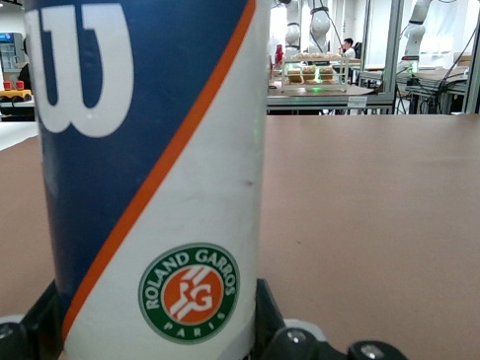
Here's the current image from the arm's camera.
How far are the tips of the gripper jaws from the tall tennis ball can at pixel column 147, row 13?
I'd put it at 12 cm.
